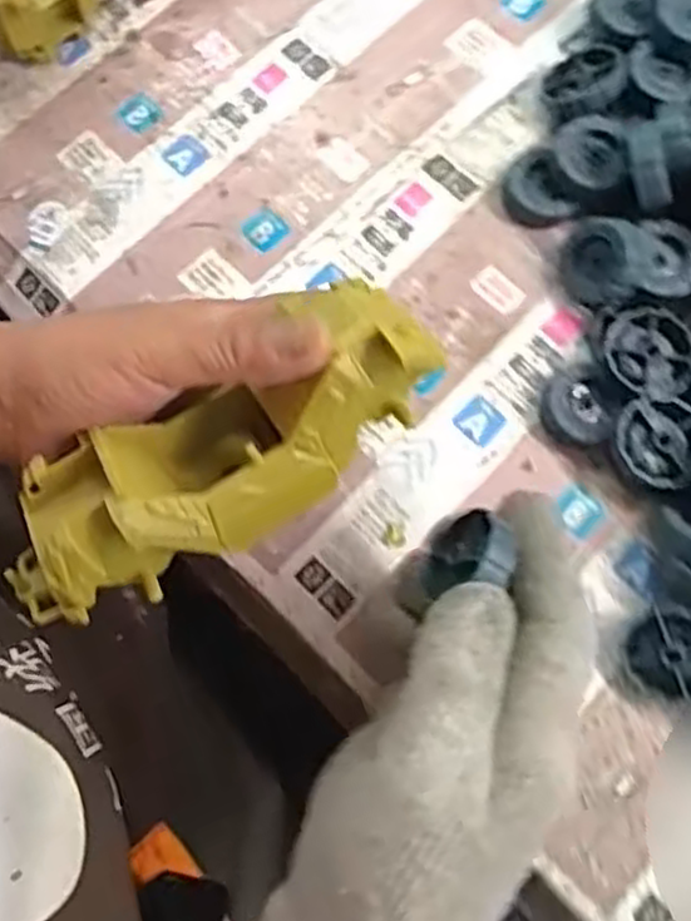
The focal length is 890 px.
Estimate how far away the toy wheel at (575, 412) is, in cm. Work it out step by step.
Endpoints: (575, 366), (576, 448)
Actual size ≈ 3.7 cm
Apparent size = √((576 - 575)² + (448 - 366)²) = 82 px
Distance from the camera = focal length × actual size / apparent size = 890 × 3.7 / 82 = 40.2 cm
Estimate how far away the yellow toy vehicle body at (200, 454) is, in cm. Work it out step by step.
Endpoints: (14, 593), (422, 323)
Actual size ≈ 17.9 cm
Apparent size = √((422 - 14)² + (593 - 323)²) = 489 px
Distance from the camera = focal length × actual size / apparent size = 890 × 17.9 / 489 = 32.6 cm
